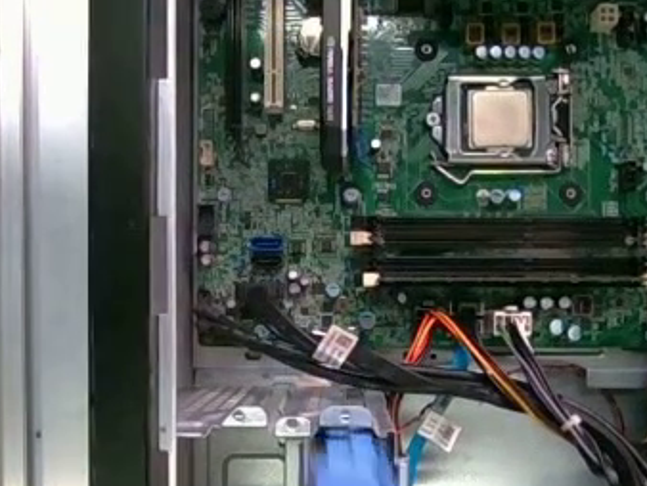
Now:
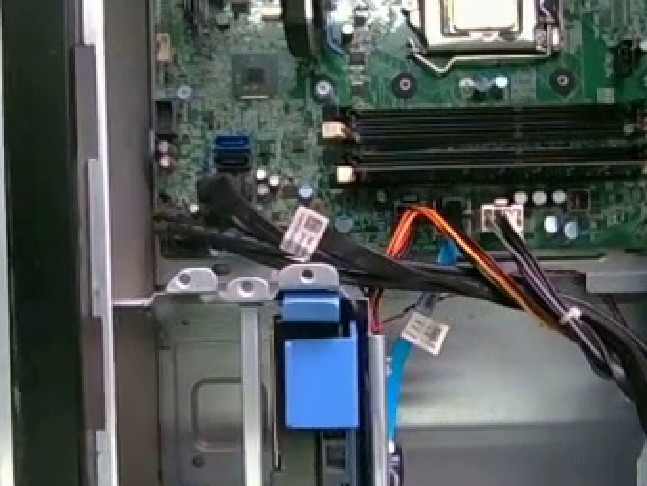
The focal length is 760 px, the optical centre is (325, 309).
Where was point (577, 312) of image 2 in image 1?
[577, 420]
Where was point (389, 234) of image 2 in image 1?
[409, 335]
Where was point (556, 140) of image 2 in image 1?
[563, 248]
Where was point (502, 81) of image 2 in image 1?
[515, 193]
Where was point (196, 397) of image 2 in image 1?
[226, 470]
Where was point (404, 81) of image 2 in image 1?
[426, 190]
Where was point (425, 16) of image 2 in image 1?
[447, 131]
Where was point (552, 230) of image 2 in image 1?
[557, 332]
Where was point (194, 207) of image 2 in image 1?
[231, 302]
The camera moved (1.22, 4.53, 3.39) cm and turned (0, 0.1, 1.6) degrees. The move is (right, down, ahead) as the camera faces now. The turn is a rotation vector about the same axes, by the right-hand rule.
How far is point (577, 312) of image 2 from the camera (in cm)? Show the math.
In image 1: (577, 420)
Lens distortion: small
Without the rotation = (577, 420) rotated by (0, -0.1, -1.6) degrees = (579, 413)
Parallax in y = 413 - 312 = 101 px
Pixels from centre = 413 - 309 = 104 px
Depth = (focal length * move down - pixels from centre * move ahead) / parallax = (760 * 4.53 - 104 * 3.39) / 101 = (3442.8 - 352.56) / 101 = 3090.24 / 101 = 30.6 cm
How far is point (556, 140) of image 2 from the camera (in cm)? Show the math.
In image 1: (563, 248)
Lens distortion: small
Without the rotation = (563, 248) rotated by (0, -0.1, -1.6) degrees = (560, 241)
Parallax in y = 241 - 140 = 101 px
Pixels from centre = 241 - 309 = -68 px
Depth = (focal length * move down - pixels from centre * move ahead) / parallax = (760 * 4.53 - (-68) * 3.39) / 101 = (3442.8 - (-230.52)) / 101 = 3673.32 / 101 = 36.4 cm
